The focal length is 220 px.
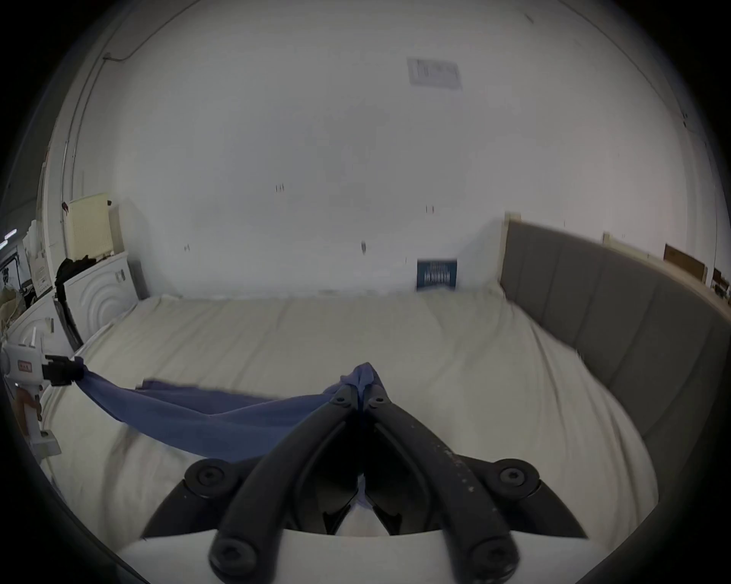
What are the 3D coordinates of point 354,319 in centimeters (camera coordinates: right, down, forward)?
(-3.6, 8.4, 67.2)

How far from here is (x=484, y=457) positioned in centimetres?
23.1

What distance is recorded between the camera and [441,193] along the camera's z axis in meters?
0.77

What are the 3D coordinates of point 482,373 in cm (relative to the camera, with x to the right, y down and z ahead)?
(24.8, 17.1, 39.5)

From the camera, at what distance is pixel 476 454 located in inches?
9.45

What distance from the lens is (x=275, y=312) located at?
2.415 feet

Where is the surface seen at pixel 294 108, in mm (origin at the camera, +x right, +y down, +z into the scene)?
(-298, -768, 652)

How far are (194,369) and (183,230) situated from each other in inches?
34.90

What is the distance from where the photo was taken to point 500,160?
68.7 cm

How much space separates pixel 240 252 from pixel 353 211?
569mm

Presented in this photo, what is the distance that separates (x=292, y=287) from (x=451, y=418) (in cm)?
84.6

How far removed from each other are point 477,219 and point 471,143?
0.33 metres

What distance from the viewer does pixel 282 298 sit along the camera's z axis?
86.4 centimetres

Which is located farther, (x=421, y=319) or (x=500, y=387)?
(x=421, y=319)

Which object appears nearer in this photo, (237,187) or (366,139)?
(366,139)

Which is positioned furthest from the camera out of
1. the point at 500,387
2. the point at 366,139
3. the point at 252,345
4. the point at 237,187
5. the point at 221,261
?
the point at 221,261

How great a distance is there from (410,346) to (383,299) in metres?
0.31

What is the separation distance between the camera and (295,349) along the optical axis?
1.751 feet

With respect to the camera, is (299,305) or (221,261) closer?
(299,305)

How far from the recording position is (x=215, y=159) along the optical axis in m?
0.73

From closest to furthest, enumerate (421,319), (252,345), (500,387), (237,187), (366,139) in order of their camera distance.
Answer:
(500,387) → (252,345) → (421,319) → (366,139) → (237,187)

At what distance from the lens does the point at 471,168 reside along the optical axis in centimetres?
71.9

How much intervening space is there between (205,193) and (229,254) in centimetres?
34.6
